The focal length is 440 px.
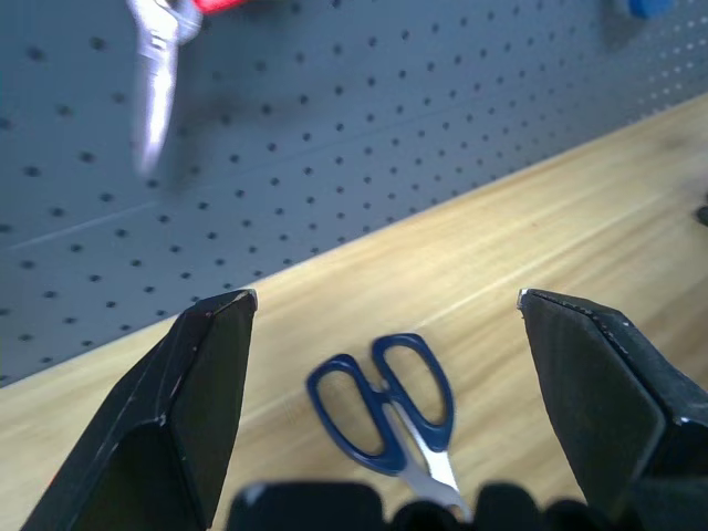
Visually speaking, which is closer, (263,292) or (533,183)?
(263,292)

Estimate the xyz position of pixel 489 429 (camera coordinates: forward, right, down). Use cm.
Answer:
(24.8, 7.8, 9.3)

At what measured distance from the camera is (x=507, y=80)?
1.214ft

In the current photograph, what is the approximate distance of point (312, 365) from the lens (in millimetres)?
279

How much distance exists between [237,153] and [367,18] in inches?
4.54

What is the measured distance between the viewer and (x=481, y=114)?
37.8 cm

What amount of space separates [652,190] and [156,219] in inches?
16.91

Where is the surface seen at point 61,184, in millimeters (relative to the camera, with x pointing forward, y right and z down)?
(229, -155, -45)

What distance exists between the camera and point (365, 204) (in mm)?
367

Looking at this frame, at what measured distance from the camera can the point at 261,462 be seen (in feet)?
0.766

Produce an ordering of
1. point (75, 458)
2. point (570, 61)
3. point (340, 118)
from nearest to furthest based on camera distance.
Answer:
point (75, 458)
point (340, 118)
point (570, 61)

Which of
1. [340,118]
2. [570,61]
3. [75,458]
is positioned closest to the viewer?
[75,458]

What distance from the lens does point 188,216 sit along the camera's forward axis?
0.916 ft

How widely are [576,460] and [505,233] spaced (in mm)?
306

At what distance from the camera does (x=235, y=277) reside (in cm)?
33.6

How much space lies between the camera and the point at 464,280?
0.332 metres

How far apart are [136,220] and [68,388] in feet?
0.383

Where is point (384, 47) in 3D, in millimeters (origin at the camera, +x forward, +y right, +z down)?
(286, 21, -146)

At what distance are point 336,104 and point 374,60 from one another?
3.8 cm

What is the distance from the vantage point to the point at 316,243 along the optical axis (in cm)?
36.4

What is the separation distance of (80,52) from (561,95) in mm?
404

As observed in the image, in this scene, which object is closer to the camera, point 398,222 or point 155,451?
point 155,451

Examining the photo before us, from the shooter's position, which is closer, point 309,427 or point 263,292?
point 309,427
